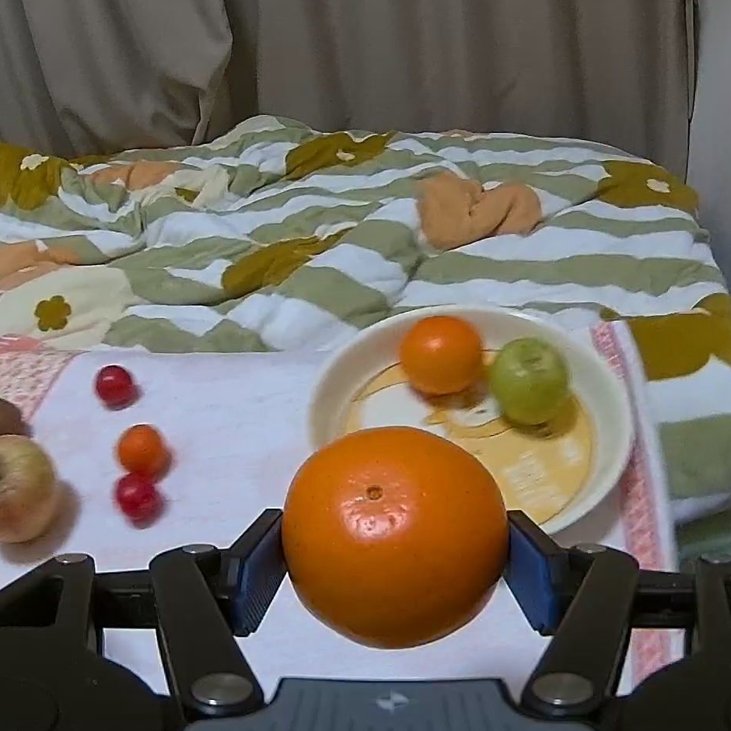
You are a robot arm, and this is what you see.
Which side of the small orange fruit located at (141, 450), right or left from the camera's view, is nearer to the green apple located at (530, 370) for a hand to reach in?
Right.
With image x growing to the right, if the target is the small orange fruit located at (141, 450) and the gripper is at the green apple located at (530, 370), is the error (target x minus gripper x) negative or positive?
Negative.
